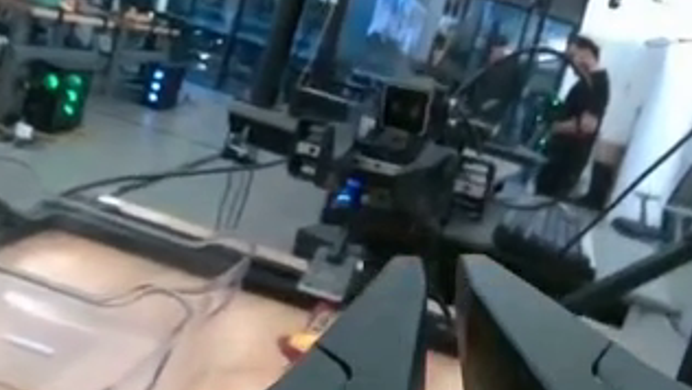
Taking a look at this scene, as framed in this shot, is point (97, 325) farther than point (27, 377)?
Yes

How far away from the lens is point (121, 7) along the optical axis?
554.0 cm

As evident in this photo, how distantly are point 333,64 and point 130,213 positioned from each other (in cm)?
42.7

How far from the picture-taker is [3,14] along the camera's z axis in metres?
4.452

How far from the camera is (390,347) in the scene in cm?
7.6

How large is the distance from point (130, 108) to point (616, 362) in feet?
19.513

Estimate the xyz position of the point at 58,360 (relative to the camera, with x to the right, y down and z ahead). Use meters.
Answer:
(-0.212, 0.121, 0.536)

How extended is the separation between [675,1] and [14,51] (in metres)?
4.485

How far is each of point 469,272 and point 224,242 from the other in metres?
0.810

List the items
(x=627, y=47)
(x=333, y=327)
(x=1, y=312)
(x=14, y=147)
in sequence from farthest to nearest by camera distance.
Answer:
(x=627, y=47), (x=14, y=147), (x=1, y=312), (x=333, y=327)

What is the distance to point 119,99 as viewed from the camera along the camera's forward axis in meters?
5.702

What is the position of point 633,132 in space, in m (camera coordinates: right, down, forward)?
(2.063, -0.449, 4.992)

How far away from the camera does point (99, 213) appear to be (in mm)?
842

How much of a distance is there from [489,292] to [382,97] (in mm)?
572

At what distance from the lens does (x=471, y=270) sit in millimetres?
100

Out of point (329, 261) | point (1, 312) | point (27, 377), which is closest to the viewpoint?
point (27, 377)

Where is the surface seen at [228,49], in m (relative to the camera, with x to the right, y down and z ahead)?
(-0.923, -1.153, 5.576)

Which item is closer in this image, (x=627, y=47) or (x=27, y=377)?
(x=27, y=377)

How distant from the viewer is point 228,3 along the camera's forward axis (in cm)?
552.3

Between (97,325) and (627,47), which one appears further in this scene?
(627,47)

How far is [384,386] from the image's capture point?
6.7cm

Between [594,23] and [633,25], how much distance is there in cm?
28.1

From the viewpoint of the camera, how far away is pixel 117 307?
0.649 metres
